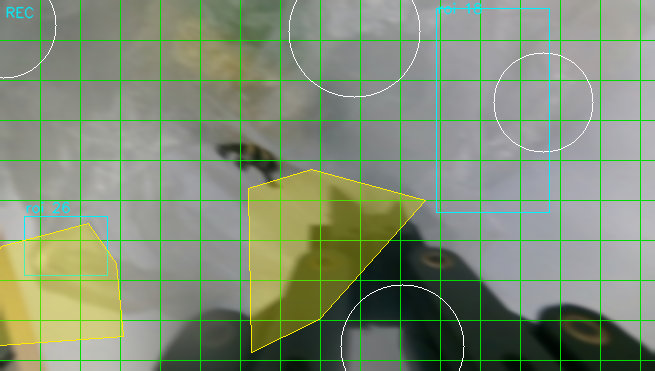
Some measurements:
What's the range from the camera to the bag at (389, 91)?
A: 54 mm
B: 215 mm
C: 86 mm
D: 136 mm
D
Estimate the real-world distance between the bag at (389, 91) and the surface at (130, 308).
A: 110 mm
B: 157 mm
B
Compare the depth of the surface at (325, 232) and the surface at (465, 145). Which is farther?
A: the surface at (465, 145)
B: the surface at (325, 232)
A
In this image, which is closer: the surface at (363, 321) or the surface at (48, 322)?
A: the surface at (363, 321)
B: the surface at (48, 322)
A
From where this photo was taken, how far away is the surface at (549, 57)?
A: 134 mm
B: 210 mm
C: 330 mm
A
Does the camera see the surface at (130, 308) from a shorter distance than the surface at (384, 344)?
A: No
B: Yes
A
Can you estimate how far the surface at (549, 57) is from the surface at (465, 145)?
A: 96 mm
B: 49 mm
B
